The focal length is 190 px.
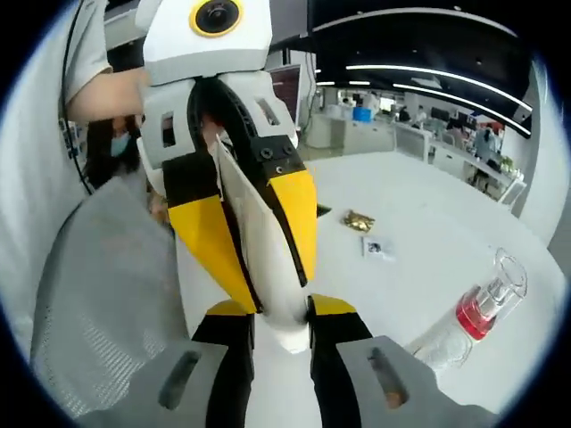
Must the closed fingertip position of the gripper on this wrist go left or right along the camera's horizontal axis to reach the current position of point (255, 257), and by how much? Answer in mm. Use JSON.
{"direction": "left", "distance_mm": 21}

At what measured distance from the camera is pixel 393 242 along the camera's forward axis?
1.024 ft

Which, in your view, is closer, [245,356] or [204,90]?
[245,356]

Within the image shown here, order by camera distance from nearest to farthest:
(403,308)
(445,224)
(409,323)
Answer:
(409,323) → (403,308) → (445,224)

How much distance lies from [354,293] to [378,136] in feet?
8.416

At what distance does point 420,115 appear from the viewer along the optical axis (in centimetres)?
353.3

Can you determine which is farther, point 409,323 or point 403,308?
point 403,308

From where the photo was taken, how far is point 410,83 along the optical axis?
131.07 inches

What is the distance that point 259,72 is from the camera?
0.332 feet

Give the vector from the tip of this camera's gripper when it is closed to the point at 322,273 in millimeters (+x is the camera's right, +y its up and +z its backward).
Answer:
(48, -31, -139)

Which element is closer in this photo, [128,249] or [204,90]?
[204,90]

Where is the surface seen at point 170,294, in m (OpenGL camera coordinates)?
(-0.166, -0.118, -0.228)

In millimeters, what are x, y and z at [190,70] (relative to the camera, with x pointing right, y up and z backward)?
(-53, 82, -75)

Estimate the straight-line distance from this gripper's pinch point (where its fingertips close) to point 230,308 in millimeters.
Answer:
56

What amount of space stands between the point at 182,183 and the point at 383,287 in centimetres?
27.6

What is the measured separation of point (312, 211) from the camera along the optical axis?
8.4 centimetres

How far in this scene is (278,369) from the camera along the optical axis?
151 millimetres

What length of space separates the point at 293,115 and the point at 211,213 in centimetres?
63.4

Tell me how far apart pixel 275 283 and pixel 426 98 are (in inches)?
228.63

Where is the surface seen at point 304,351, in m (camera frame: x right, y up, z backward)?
(0.024, -0.151, -0.168)

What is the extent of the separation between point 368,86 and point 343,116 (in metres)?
2.597

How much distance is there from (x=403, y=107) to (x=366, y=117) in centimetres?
273.9

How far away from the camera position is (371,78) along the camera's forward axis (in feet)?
12.475

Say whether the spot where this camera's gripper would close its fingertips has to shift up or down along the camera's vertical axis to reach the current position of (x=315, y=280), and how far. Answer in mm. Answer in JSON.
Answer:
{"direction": "down", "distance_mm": 38}

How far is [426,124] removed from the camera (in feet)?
11.367

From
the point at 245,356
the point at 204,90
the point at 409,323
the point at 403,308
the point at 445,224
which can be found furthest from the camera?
the point at 445,224

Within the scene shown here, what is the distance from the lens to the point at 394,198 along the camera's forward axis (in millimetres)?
459
